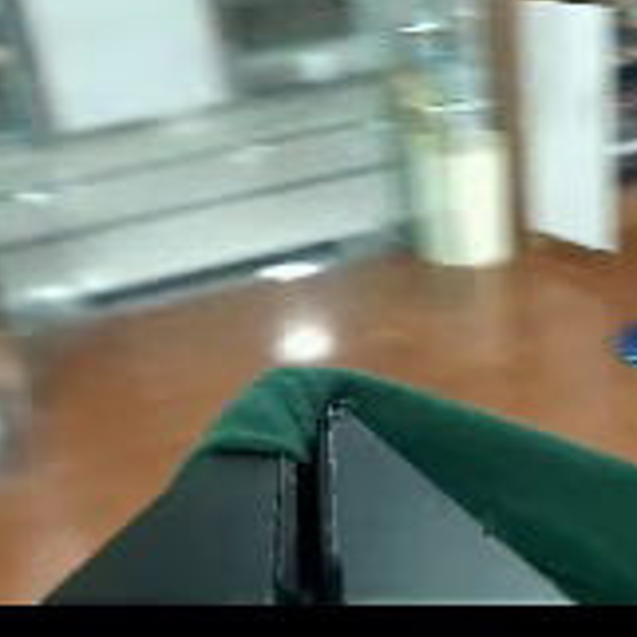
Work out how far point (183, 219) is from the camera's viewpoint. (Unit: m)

~1.772 m

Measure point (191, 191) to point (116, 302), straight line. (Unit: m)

~0.255 m

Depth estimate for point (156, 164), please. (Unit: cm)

~171.4 cm

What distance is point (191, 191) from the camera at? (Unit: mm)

~1754 mm

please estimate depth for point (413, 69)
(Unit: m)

~1.689 m

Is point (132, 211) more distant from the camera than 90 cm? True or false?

true

